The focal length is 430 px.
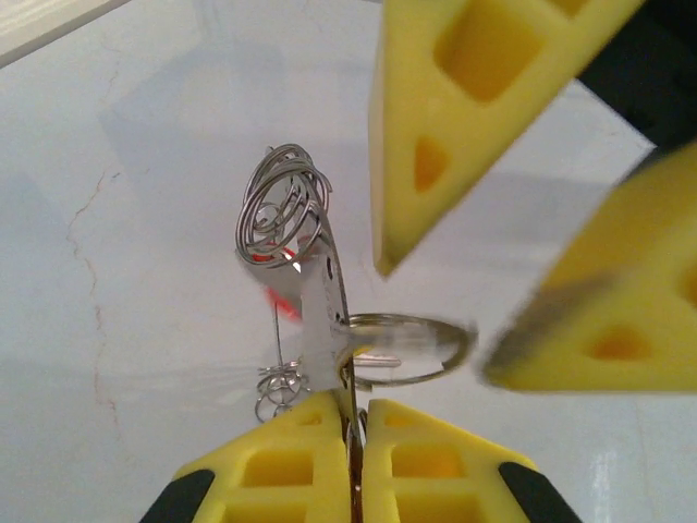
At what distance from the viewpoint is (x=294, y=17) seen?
0.520 m

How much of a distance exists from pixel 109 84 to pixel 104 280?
25.2 cm

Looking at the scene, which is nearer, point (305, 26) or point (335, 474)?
point (335, 474)

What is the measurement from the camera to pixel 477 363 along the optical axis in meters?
0.242

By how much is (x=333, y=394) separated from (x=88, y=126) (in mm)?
395

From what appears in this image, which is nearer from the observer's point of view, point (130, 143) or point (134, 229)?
point (134, 229)

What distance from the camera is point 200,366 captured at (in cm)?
23.9

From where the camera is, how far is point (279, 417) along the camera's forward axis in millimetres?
81

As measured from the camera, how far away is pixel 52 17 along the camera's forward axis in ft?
1.651

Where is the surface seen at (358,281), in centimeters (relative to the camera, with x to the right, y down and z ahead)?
(0.6, 1.3, 27.7)

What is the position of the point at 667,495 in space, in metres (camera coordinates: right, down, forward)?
(0.151, 0.111, 0.201)

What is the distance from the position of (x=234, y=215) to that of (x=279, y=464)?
26.1 centimetres

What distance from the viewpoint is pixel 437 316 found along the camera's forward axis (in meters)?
0.261

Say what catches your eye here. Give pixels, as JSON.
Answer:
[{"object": "keyring", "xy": [405, 318]}]

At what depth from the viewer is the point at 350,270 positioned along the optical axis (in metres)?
0.282

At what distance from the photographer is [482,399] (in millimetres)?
229

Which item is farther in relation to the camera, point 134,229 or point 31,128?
point 31,128

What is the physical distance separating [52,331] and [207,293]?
0.298 feet
